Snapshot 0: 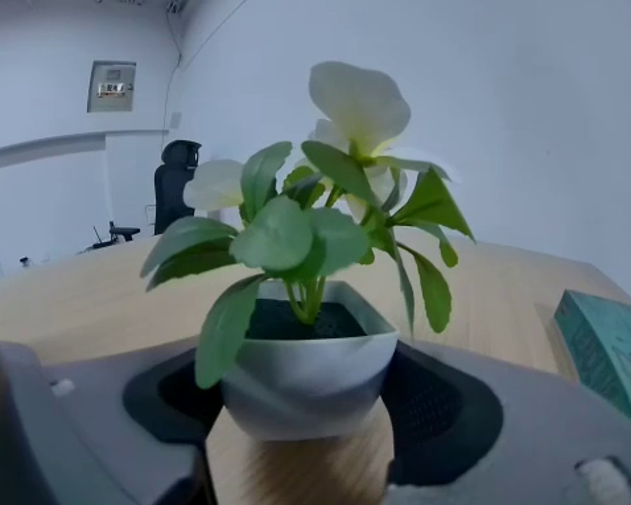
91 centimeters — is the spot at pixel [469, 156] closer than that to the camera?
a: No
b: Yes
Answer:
b
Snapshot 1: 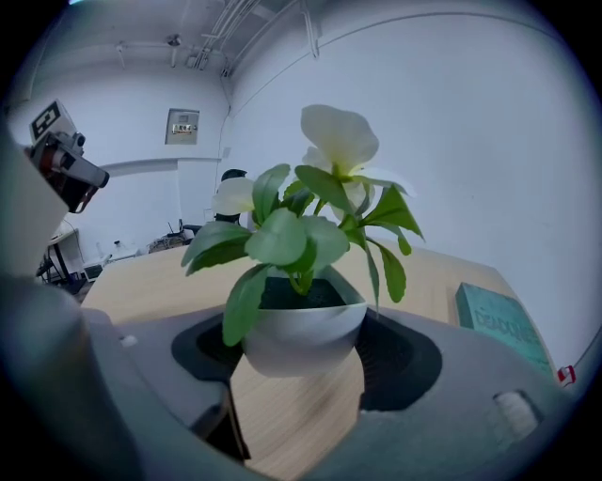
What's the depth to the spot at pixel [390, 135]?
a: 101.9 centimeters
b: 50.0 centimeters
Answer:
b
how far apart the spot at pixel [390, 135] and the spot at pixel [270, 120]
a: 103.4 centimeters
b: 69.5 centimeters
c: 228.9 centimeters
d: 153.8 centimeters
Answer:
a
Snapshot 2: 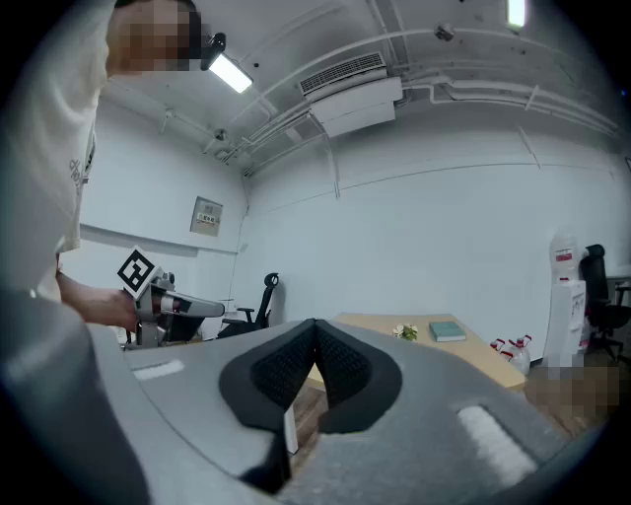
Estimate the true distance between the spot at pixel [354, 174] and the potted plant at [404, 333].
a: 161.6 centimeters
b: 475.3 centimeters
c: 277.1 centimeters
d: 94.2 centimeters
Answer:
a
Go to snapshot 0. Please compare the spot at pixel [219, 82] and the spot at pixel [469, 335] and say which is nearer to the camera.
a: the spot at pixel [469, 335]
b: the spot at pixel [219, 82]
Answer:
a
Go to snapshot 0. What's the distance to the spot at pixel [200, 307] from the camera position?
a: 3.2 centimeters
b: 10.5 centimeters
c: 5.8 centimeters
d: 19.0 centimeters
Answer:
d
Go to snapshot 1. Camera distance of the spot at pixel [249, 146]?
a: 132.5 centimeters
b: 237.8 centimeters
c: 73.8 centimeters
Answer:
a
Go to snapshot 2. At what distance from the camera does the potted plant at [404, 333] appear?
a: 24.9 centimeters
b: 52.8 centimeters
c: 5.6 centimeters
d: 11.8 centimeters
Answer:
b
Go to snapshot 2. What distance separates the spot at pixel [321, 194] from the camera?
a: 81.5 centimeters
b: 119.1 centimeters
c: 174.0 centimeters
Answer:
c
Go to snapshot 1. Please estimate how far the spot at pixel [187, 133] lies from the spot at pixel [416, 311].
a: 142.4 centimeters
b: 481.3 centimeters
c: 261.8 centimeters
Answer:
c
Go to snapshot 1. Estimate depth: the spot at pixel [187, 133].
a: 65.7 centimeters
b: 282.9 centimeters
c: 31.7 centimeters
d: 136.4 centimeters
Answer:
d
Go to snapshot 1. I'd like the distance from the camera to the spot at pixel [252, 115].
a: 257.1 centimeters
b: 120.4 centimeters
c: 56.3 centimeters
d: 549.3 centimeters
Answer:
b
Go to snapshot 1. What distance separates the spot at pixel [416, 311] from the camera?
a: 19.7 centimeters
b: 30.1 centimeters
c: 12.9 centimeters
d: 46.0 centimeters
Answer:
a
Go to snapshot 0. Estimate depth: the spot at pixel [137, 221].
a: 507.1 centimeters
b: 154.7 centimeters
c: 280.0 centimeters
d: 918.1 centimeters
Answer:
b
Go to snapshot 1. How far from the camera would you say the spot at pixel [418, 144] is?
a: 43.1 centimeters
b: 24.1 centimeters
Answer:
a
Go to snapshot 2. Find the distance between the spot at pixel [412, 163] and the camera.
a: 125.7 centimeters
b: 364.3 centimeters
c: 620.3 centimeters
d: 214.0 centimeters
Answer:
a
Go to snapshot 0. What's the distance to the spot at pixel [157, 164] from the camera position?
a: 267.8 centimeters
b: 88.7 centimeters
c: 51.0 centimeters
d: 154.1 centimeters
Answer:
d
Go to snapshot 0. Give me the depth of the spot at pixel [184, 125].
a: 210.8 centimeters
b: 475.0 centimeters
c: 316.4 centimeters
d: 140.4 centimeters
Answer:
d
